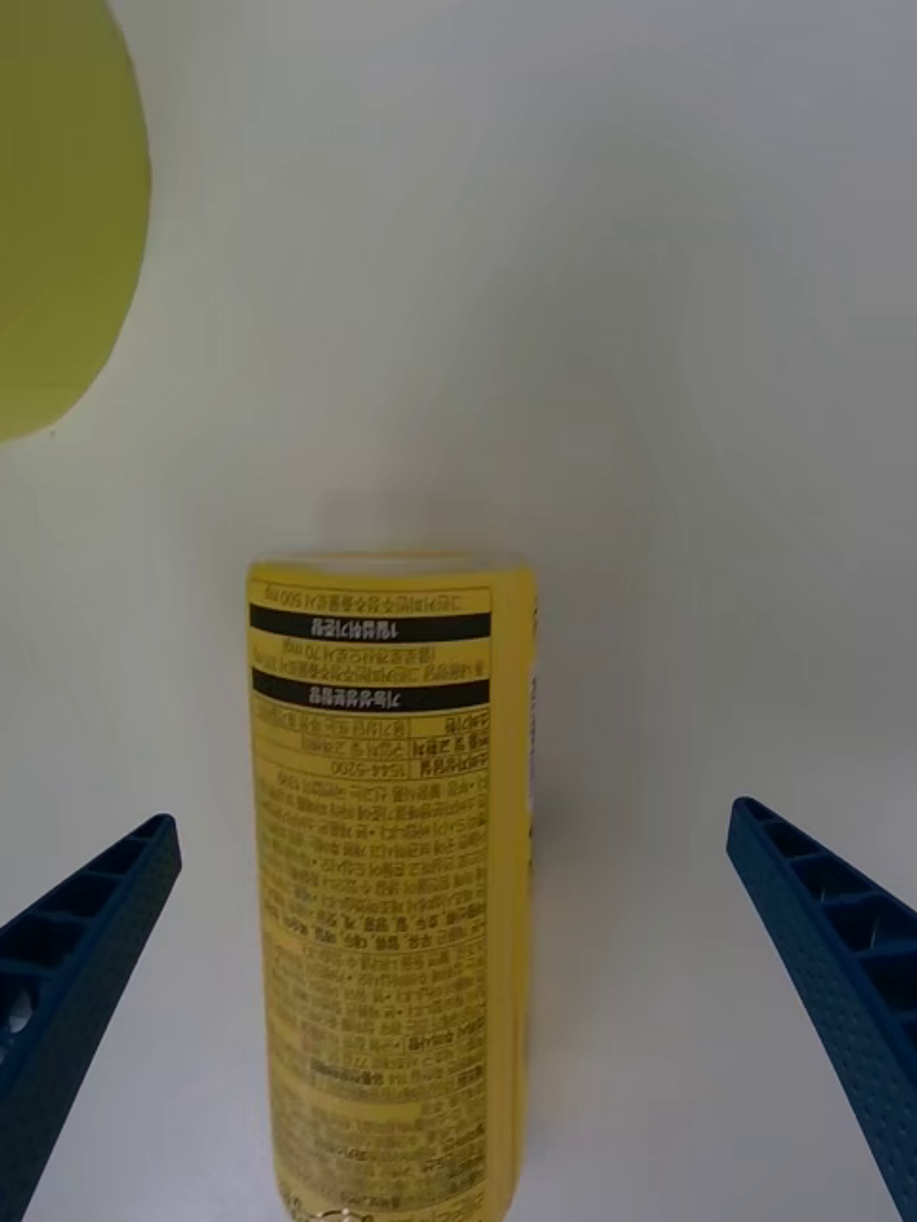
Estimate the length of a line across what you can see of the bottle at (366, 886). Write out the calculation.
Actual size ≈ 6.0 cm
Endpoints: (258, 886), (530, 886)
Size in pixels = 530 - 258 = 272 px
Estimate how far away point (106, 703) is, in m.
0.256
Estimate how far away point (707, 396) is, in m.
0.167
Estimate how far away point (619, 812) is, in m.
0.189
